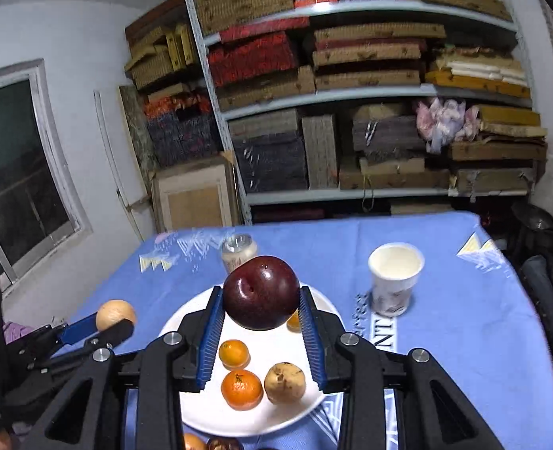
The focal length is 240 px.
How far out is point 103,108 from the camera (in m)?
1.123

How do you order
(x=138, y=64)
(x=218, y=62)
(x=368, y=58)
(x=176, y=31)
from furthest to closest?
1. (x=138, y=64)
2. (x=176, y=31)
3. (x=218, y=62)
4. (x=368, y=58)

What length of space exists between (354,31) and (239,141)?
895 mm

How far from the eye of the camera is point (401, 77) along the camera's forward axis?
0.897 metres

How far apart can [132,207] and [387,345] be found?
1623 millimetres

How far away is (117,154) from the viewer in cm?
128.3

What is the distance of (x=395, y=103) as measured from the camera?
1065 mm

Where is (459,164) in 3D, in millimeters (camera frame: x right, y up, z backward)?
(930, 309, -954)

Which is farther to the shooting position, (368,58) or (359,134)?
(359,134)

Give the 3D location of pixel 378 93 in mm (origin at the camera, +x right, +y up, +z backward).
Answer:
(499, 629, -979)

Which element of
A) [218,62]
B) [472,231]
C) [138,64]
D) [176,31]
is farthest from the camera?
[138,64]

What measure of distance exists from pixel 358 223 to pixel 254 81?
3.178ft

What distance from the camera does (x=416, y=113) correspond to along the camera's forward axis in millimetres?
995

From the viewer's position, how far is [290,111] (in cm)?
118.2

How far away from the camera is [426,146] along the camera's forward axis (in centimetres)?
98.3

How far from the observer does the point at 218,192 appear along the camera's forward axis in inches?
53.38

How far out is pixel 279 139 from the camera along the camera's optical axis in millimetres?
1258

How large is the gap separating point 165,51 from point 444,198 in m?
1.905

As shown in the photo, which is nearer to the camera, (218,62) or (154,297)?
(154,297)

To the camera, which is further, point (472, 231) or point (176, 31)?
point (176, 31)

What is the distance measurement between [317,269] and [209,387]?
0.883 ft

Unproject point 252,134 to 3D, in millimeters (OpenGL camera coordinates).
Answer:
(-129, 505, -1290)

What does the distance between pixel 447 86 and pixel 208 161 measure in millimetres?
1381
